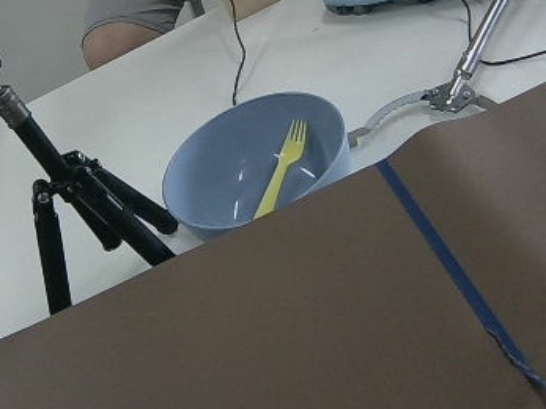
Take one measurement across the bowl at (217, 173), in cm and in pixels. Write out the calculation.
True span ≈ 19.3 cm
Edges: (165, 201), (340, 117)
Span in the image = sqrt((340 - 165)^2 + (201 - 117)^2) = 194 px
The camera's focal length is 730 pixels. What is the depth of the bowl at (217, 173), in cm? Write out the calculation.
Depth = focal length * true span / span in the image = 730 * 19.3 / 194 = 72.6 cm
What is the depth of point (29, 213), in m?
1.014
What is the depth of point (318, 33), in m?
1.044
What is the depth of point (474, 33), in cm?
84.0
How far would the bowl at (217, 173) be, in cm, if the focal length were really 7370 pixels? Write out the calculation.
Depth = focal length * true span / span in the image = 7370 * 19.3 / 194 = 733.2 cm
